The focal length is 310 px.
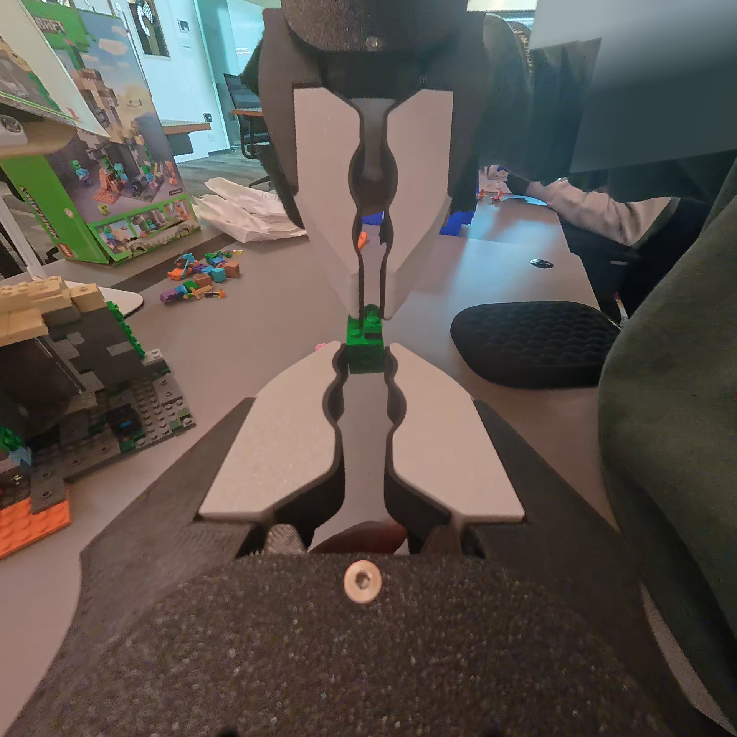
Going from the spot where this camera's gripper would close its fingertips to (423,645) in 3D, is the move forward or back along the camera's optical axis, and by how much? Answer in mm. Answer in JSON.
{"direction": "back", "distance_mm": 101}

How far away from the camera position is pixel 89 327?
0.769ft

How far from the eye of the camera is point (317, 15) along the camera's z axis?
0.119 meters

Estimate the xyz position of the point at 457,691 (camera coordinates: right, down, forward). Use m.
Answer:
(0.011, 0.041, 0.039)

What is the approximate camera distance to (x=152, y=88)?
4143 millimetres

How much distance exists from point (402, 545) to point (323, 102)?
8.68 inches

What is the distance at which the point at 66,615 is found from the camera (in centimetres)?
15.6

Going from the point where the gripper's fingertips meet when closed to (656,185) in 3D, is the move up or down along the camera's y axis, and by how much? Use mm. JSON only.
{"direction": "up", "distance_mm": 144}

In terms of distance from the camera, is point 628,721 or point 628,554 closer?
point 628,721

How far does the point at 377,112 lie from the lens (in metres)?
0.148

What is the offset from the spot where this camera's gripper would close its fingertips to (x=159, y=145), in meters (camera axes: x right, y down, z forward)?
(-0.330, -0.346, 0.348)

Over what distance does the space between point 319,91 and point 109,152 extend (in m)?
0.490

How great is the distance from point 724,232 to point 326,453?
0.817ft

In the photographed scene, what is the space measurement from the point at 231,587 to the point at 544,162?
0.325 metres

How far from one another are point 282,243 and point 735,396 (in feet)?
1.831

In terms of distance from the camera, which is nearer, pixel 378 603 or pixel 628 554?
pixel 378 603

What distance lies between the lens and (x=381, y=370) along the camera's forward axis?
0.140 m

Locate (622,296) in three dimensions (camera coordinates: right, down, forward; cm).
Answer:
(73.8, -20.9, 89.9)

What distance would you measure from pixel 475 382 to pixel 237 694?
278mm

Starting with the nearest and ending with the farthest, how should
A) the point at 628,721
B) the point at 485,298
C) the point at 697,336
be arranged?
the point at 628,721 → the point at 697,336 → the point at 485,298

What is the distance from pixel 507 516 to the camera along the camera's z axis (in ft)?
0.207

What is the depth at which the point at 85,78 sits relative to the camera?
1.274 feet

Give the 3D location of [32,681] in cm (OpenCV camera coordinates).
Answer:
(-15.0, 14.0, 13.8)

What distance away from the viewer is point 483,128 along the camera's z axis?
0.219 m

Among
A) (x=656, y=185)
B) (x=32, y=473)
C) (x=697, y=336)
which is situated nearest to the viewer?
(x=697, y=336)

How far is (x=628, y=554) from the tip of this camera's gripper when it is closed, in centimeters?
19.8

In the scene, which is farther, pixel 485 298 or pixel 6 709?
pixel 485 298
